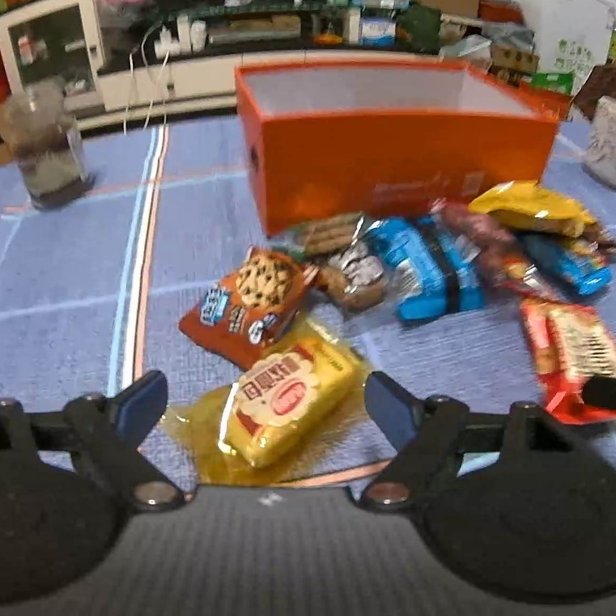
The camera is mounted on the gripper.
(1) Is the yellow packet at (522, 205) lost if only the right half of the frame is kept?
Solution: no
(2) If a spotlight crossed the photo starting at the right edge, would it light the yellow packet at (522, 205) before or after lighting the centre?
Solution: before
